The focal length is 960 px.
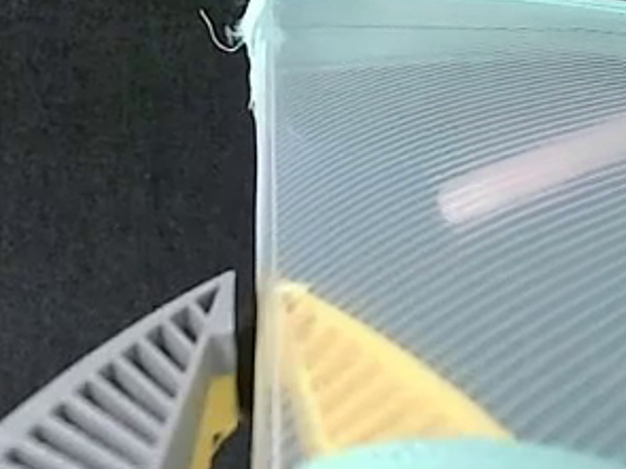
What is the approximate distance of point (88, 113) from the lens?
239 millimetres

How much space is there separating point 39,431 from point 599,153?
147 mm

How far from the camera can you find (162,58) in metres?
0.238

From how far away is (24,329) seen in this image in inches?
9.77

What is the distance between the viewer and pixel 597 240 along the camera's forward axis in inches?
7.74

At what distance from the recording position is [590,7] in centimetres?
22.7

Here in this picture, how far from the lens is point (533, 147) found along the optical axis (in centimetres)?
21.1

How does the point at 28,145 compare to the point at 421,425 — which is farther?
the point at 28,145

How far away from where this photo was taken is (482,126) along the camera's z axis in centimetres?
21.4

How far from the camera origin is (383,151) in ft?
0.681

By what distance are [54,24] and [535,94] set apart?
0.118 m

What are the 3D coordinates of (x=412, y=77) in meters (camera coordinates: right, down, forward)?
(0.023, -0.036, 0.222)

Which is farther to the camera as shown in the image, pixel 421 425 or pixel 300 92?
pixel 300 92

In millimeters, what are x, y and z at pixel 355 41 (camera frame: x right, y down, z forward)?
(10, -45, 224)

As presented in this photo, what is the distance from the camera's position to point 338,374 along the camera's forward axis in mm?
115

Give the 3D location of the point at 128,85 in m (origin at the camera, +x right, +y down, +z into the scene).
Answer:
(-0.046, -0.037, 0.239)

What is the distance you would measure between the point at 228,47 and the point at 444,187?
0.233 feet

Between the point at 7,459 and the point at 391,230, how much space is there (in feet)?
0.360

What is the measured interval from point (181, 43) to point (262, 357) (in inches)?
5.18

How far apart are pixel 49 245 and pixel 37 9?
0.059m

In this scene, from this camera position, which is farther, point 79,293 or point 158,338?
point 79,293
